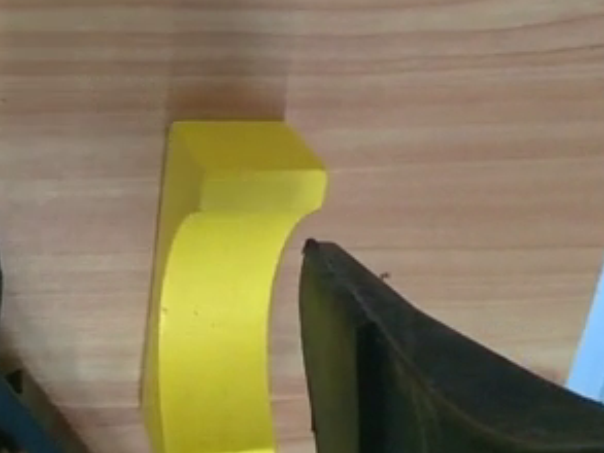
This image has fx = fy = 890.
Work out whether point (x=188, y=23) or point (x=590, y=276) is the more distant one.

Point (x=590, y=276).

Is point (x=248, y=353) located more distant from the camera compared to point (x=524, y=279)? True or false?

False.

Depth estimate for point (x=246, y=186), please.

Roughly 6.6 inches.

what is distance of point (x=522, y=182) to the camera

Roughly 8.7 inches.

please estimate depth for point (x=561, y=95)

Roughly 8.4 inches.

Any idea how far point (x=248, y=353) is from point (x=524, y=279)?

Roughly 3.2 inches.

